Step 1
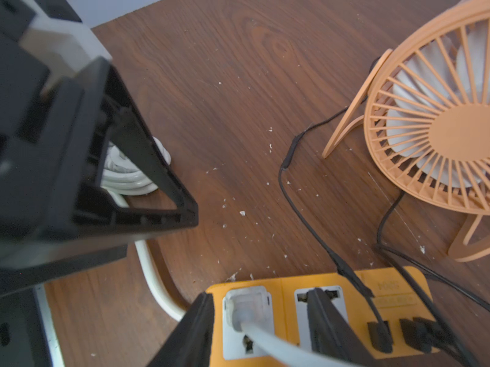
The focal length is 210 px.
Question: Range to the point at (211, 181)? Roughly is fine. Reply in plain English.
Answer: The distance between the camera and the point at (211, 181) comes out to 21 centimeters.

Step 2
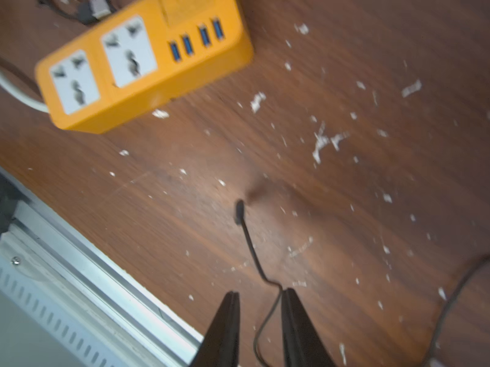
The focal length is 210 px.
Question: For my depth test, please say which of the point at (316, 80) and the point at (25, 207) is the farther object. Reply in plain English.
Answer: Comparing the point at (316, 80) with the point at (25, 207), the object at greater depth is the point at (25, 207).

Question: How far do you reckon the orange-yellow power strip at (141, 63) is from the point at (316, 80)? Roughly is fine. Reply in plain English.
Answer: The direct distance between the orange-yellow power strip at (141, 63) and the point at (316, 80) works out to 12 centimeters.

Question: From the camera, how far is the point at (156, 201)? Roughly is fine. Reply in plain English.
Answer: The depth of the point at (156, 201) is 19 centimeters.

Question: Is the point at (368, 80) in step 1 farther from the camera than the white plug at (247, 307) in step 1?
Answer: yes

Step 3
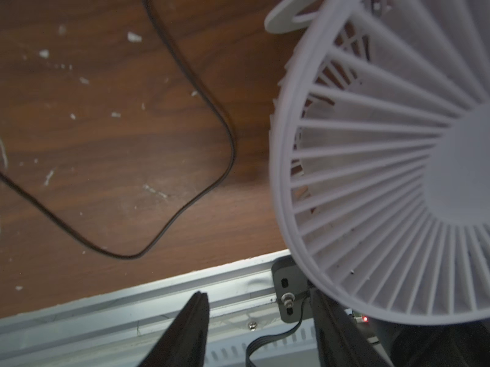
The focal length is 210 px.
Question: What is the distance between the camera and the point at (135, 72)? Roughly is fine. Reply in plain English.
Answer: The point at (135, 72) lies at roughly 13 centimeters from the camera.

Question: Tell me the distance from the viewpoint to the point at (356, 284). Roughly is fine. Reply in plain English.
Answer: As far as I can tell, the point at (356, 284) is 7 centimeters from the camera.

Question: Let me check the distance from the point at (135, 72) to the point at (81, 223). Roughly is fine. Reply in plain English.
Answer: The segment joining the point at (135, 72) and the point at (81, 223) has a length of 11 centimeters.

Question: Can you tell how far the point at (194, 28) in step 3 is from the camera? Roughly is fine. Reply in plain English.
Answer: The depth at the point at (194, 28) in step 3 is 12 centimeters.

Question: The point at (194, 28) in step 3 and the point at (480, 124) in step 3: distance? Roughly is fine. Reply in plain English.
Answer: The straight-line distance between the point at (194, 28) in step 3 and the point at (480, 124) in step 3 is 14 centimeters.

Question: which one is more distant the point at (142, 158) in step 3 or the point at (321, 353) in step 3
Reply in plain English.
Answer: Of the point at (142, 158) in step 3 and the point at (321, 353) in step 3, the more remote from the camera is the point at (142, 158) in step 3.

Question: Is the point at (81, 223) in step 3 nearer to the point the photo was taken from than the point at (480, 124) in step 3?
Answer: no

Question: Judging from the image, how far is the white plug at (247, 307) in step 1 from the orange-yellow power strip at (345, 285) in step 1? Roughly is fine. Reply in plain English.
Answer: From the white plug at (247, 307) in step 1 to the orange-yellow power strip at (345, 285) in step 1 it is 7 centimeters.

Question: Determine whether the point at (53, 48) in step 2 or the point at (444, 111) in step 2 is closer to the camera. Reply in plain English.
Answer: Of the point at (53, 48) in step 2 and the point at (444, 111) in step 2, the one in front from the camera's view is the point at (444, 111) in step 2.

